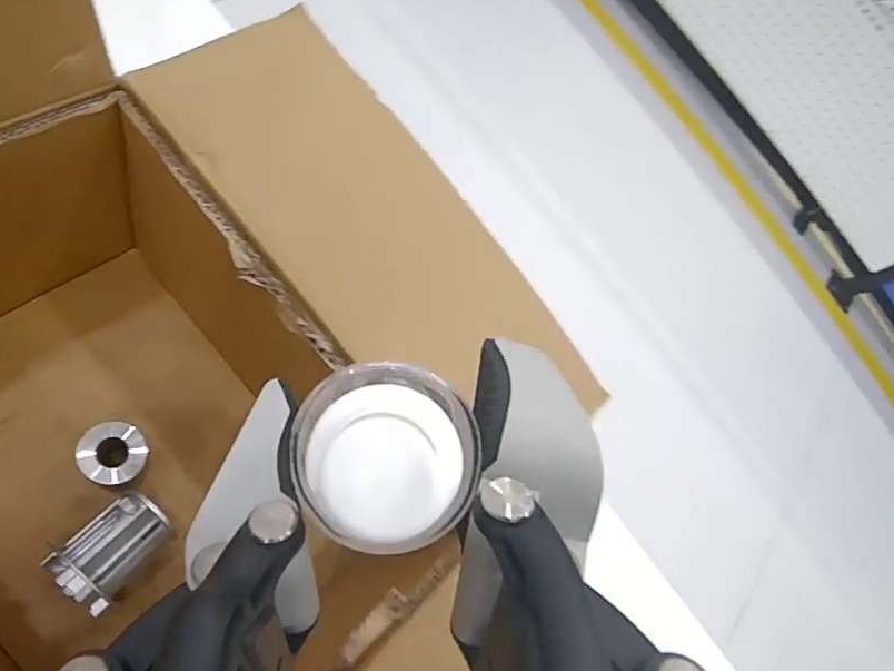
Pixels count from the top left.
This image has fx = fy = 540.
Question: What's the metal cylinder seen at (128, 530)'s width? (Unit: cm)
Answer: 3.8 cm.

Question: Estimate the distance from the camera to the metal cylinder seen at (128, 530). (Unit: cm)
Answer: 31.9 cm.

